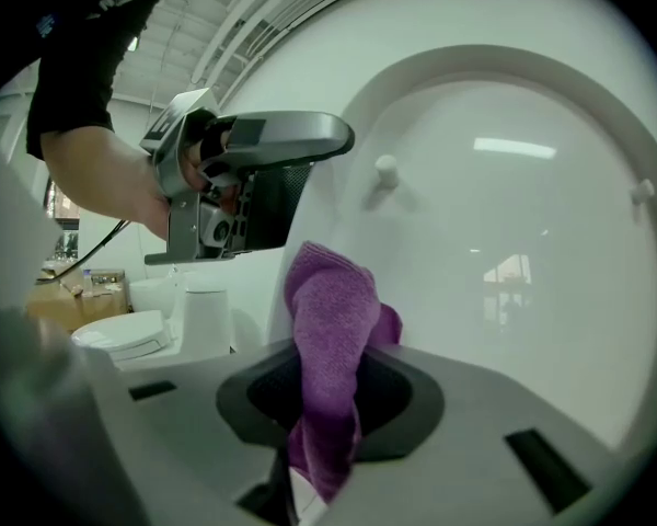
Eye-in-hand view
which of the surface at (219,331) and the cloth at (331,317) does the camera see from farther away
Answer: Looks like the surface at (219,331).
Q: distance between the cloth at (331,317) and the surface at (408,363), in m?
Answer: 0.045 m
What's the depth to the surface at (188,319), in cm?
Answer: Looks like 48.1 cm.
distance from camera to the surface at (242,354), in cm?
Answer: 7.4 cm.
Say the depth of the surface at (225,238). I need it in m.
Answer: 0.121 m or so.
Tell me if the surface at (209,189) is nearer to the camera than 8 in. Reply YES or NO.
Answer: YES.
